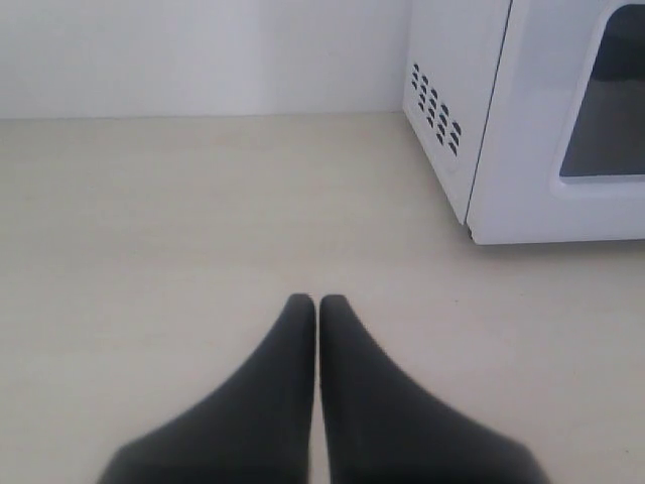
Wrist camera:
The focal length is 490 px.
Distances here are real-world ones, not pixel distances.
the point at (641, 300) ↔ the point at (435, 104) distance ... 24.9 cm
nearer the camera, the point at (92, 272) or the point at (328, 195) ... the point at (92, 272)
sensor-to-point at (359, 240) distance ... 43.6 cm
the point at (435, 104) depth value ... 49.9 cm
